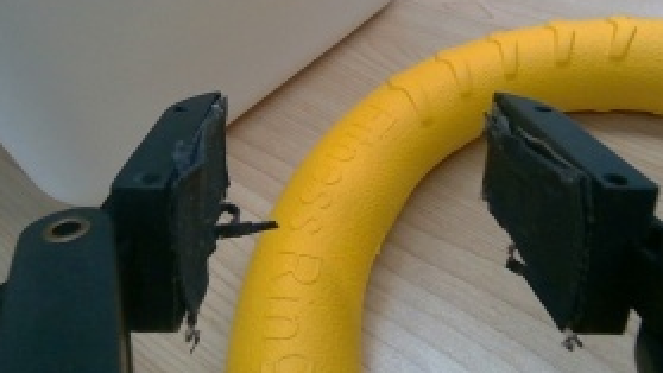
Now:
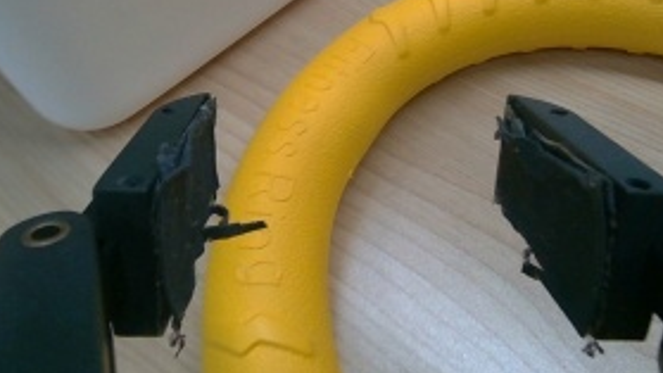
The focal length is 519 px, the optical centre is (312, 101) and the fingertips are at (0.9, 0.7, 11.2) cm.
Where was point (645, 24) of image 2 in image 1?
out of view
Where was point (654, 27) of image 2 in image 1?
out of view
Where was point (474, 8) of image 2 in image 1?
[495, 72]
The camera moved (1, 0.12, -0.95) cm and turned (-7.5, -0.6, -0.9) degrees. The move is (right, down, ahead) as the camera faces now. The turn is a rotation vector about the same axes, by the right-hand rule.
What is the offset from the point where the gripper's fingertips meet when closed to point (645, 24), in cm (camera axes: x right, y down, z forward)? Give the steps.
In image 1: out of view, so can't triangulate
Depth by eye ~ 21.9 cm
Right of the camera ~ 14.2 cm
Down from the camera ~ -3.3 cm
Offset = (right, down, depth) - fingertips = (14.2, -3.3, 21.9) - (0.9, 0.7, 11.2) = (13.3, -4.0, 10.7) cm
Between the fingers? no
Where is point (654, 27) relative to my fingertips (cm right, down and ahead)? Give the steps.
In image 1: out of view, so can't triangulate
Depth by eye ~ 21.8 cm
Right of the camera ~ 14.5 cm
Down from the camera ~ -3.2 cm
Offset = (right, down, depth) - fingertips = (14.5, -3.2, 21.8) - (0.9, 0.7, 11.2) = (13.6, -3.9, 10.6) cm
Between the fingers? no
